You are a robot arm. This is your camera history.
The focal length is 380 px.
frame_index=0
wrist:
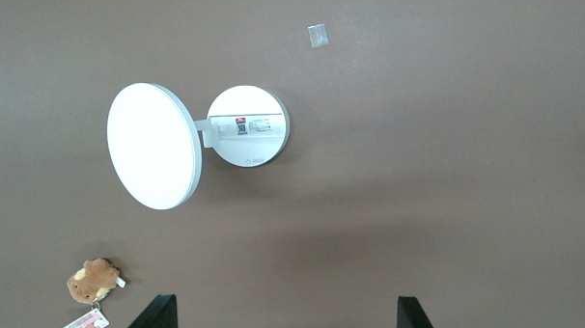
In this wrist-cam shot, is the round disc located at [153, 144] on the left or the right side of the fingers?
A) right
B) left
B) left
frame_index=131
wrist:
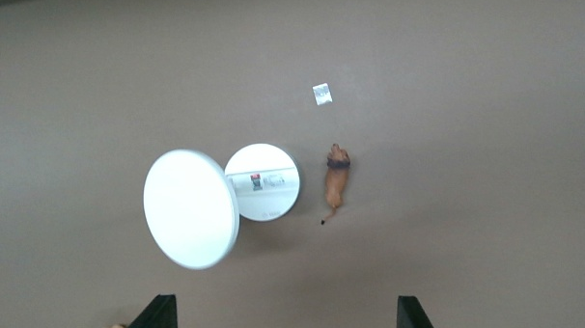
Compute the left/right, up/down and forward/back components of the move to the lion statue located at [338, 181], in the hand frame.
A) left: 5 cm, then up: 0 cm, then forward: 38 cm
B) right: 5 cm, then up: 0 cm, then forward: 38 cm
B) right: 5 cm, then up: 0 cm, then forward: 38 cm
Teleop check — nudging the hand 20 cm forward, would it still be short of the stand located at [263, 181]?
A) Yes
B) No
A) Yes
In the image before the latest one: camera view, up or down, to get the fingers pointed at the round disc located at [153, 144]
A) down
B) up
B) up
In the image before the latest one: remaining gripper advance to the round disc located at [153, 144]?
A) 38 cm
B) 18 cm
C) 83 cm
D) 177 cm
B) 18 cm
